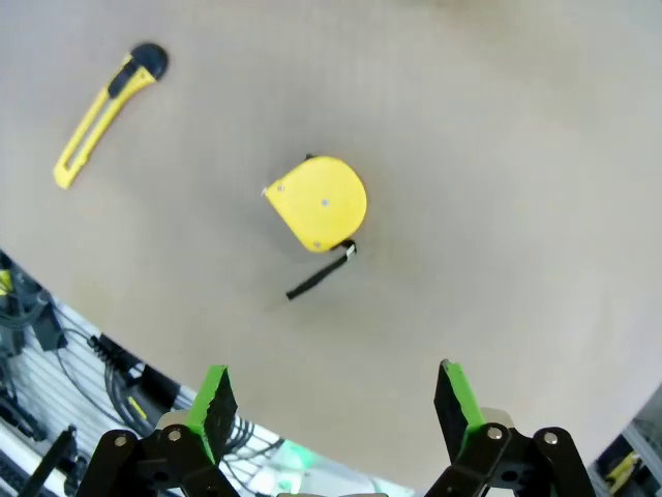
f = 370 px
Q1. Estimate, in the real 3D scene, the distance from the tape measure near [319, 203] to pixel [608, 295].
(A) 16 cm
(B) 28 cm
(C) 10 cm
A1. (B)

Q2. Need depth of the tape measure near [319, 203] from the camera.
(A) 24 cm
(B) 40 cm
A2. (A)

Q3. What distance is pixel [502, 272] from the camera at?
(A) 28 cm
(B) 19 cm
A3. (A)

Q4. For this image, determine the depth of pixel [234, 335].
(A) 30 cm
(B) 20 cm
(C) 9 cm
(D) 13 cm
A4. (A)

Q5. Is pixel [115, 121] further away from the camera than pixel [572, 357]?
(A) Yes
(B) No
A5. (B)

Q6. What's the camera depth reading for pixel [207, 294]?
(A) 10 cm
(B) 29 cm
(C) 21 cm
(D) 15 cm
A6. (B)

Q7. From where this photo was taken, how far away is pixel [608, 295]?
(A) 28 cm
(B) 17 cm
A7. (A)

